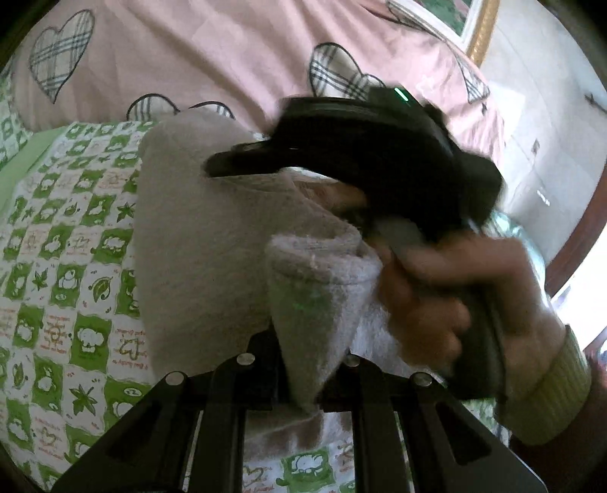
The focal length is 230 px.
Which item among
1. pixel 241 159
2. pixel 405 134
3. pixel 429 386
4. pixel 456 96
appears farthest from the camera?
pixel 456 96

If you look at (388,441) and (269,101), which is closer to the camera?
(388,441)

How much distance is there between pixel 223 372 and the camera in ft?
0.24

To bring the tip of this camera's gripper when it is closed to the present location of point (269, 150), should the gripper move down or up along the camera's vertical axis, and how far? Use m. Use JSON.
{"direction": "up", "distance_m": 0.091}

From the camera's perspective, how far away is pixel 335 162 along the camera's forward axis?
11.0 cm

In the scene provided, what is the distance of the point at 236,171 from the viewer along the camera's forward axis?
131mm

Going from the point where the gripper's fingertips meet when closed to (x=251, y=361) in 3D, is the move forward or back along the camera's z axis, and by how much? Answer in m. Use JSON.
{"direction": "back", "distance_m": 0.051}

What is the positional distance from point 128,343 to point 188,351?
2.03 inches

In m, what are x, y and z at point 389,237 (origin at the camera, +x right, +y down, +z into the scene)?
(0.044, -0.008, 0.109)

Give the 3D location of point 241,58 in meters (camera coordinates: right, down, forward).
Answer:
(-0.088, -0.301, 0.258)

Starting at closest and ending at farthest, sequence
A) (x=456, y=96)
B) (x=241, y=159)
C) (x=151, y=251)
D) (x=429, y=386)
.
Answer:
(x=429, y=386) → (x=241, y=159) → (x=151, y=251) → (x=456, y=96)

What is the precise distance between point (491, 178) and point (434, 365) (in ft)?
0.31

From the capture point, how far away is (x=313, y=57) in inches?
11.09

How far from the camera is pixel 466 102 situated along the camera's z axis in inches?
16.02

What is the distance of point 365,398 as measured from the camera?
6.1 cm

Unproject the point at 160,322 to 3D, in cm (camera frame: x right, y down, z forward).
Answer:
(-9.2, 4.5, 13.2)

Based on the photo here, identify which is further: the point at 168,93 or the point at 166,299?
the point at 168,93

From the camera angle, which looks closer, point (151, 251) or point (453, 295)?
point (453, 295)

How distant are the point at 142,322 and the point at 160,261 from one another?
46 millimetres

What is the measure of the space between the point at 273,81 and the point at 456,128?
0.48 metres

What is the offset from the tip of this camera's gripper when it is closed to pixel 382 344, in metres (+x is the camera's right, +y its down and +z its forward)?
(0.064, 0.034, 0.032)

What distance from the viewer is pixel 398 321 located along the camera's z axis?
101 mm

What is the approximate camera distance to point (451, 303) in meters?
0.09

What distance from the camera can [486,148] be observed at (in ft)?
1.61

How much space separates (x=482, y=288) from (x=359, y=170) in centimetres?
8.5

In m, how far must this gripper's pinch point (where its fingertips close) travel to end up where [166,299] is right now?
0.09

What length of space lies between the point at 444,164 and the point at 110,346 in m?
0.23
